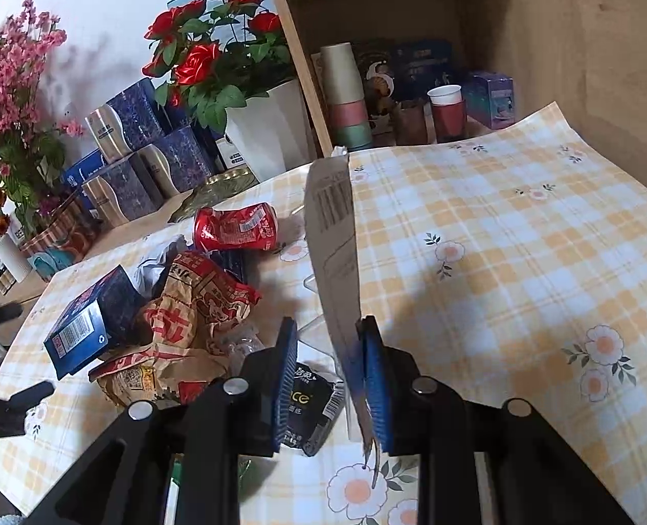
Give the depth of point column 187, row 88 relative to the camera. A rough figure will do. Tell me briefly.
Maybe 42 cm.
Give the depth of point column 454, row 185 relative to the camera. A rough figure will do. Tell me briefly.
Maybe 39 cm.
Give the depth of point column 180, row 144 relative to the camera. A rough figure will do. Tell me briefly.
Maybe 68 cm.
